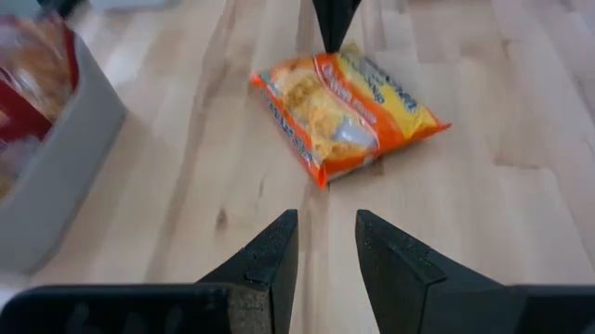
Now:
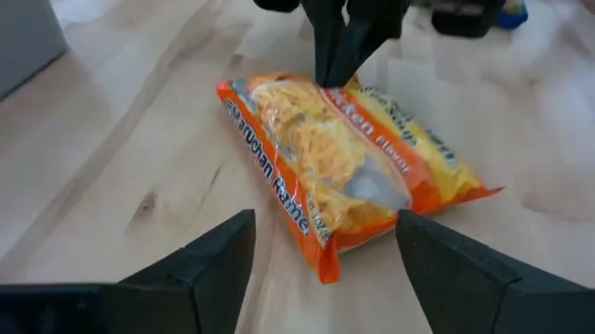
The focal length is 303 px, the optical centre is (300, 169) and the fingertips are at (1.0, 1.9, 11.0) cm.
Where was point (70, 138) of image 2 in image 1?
[155, 181]
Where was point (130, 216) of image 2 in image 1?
[212, 230]
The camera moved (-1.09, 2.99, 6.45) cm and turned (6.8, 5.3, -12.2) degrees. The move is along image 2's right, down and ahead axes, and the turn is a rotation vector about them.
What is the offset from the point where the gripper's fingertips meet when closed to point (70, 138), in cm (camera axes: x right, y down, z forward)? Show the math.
In image 1: (155, 181)
Lens distortion: small
Corrected for the turn = (155, 181) rotated by (-6.8, -5.3, 12.2) degrees = (115, 183)
Shift in x = 115 - 70 = 45 px
Pixels from centre = 115 - 300 = -185 px
Depth = (focal length * move right - pixels from centre * move ahead) / shift = (303 * (-1.09) - (-185) * 6.45) / 45 = (-330.27 - (-1193.25)) / 45 = 862.98 / 45 = 19.2 cm
Right of the camera: about -14.8 cm
Down from the camera: about -2.0 cm
From the fingertips = (right, down, depth) - fingertips = (-14.8, -2.0, 19.2) - (1.0, 1.9, 11.0) = (-15.8, -3.9, 8.2) cm
If I closed now, would that point be between the fingertips? no
